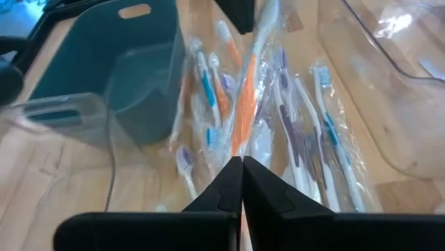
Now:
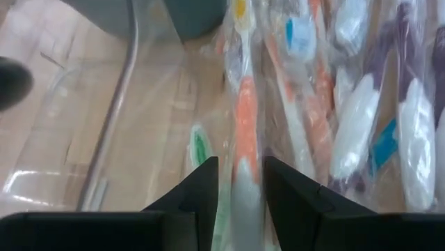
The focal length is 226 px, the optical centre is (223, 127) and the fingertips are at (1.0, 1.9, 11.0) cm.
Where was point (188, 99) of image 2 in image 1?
[153, 186]
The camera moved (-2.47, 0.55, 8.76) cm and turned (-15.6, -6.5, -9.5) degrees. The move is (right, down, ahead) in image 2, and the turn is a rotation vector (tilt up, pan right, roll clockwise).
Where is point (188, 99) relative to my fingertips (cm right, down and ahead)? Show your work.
In image 1: (153, 186)
Lens distortion: small
Without the rotation = (153, 186) rotated by (15.6, 6.5, 9.5) degrees = (178, 113)
Parallax in y = 113 - 99 = 14 px
Pixels from centre = 113 - 127 = -14 px
Depth = (focal length × move down - pixels from centre × move ahead) / parallax = (226 × 0.55 - (-14) × 8.76) / 14 = (124.3 - (-122.64)) / 14 = 246.94 / 14 = 17.6 cm
Right of the camera = (x - centre x) × depth / focal length = (188 - 223) × 17.6 / 226 = -2.7 cm
Down from the camera = (y - centre y) × depth / focal length = (99 - 127) × 17.6 / 226 = -2.2 cm
From the fingertips = (right, down, depth) - fingertips = (-2.7, -2.2, 17.6) - (1.0, 1.9, 11.0) = (-3.7, -4.1, 6.6) cm
Between the fingers? no
